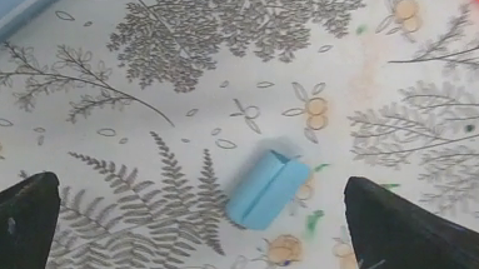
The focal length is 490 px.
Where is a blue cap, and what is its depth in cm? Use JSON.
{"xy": [269, 187], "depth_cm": 24.2}
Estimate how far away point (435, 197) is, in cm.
25.5
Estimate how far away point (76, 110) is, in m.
0.24
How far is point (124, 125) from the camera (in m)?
0.24
